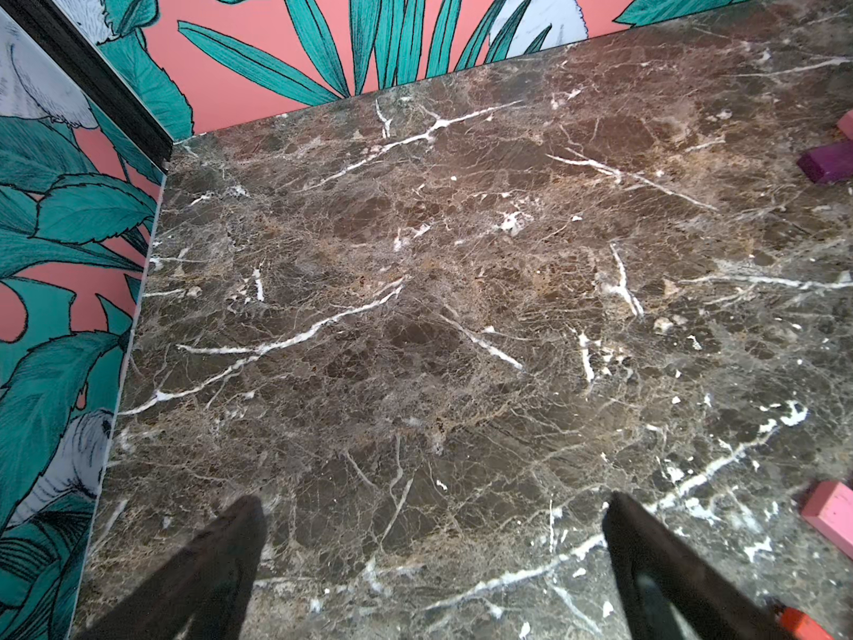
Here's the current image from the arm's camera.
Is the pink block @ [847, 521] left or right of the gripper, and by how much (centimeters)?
25.8 centimeters to the right.
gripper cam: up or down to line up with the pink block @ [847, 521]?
Down.
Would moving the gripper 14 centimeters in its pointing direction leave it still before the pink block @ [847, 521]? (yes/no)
No.
